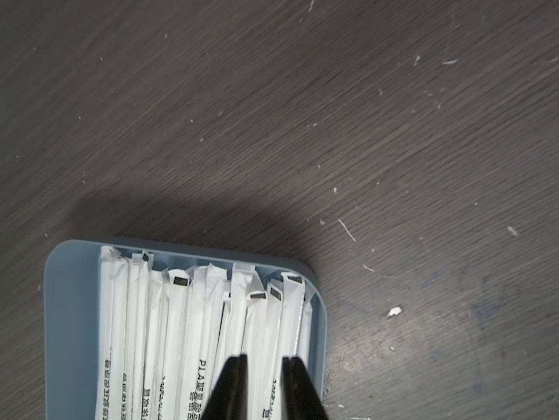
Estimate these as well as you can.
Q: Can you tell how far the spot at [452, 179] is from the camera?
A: 19.6cm.
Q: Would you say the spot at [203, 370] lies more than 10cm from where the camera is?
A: Yes.
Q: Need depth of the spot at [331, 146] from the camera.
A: 20.9cm.
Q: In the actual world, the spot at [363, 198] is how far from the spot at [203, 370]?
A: 15.7cm.
